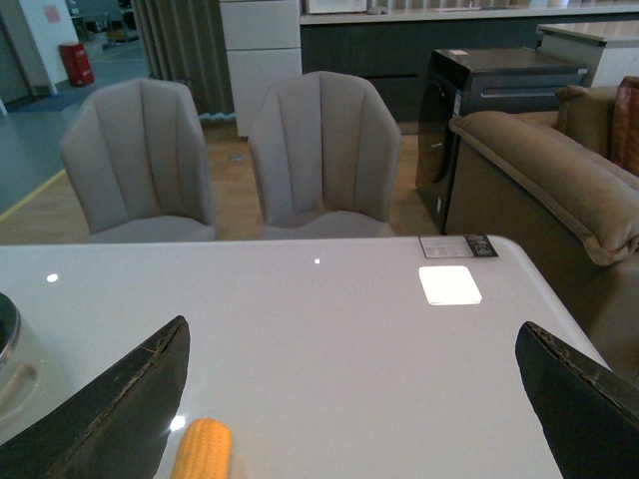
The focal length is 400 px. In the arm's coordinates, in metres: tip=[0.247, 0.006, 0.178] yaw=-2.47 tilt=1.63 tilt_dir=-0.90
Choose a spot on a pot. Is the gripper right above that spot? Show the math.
Pot: at (13, 360)
Where the gripper would land: below the picture
Error right in the picture ~ -0.308 m
Error up in the picture ~ 0.208 m
Picture right, in the arm's axes = (cos(yaw), sin(yaw)) = (cos(-2.47), sin(-2.47)) = (-0.783, -0.622)
Picture up, in the arm's axes = (-sin(yaw), cos(yaw)) = (0.622, -0.783)
Move = error right * picture right + error up * picture up = -0.308 * (-0.783, -0.622) + 0.208 * (0.622, -0.783) = (0.371, 0.029) m
Target = tip + move = (0.247, 0.006) + (0.371, 0.029) = (0.618, 0.035) m
Distance to move = sqrt(0.371**2 + 0.029**2) = 0.372 m
Lined up (within 0.02 m)? 0.372 >= 0.02, so no
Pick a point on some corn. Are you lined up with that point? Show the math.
Corn: at (204, 446)
Where the gripper would land: below the picture
Error right in the picture ~ -0.127 m
Error up in the picture ~ 0.173 m
Picture right, in the arm's axes = (cos(yaw), sin(yaw)) = (cos(-2.47), sin(-2.47)) = (-0.783, -0.622)
Picture up, in the arm's axes = (-sin(yaw), cos(yaw)) = (0.622, -0.783)
Move = error right * picture right + error up * picture up = -0.127 * (-0.783, -0.622) + 0.173 * (0.622, -0.783) = (0.207, -0.056) m
Target = tip + move = (0.247, 0.006) + (0.207, -0.056) = (0.454, -0.050) m
Distance to move = sqrt(0.207**2 + (-0.056)**2) = 0.214 m
Lined up (within 0.02 m)? 0.214 >= 0.02, so no
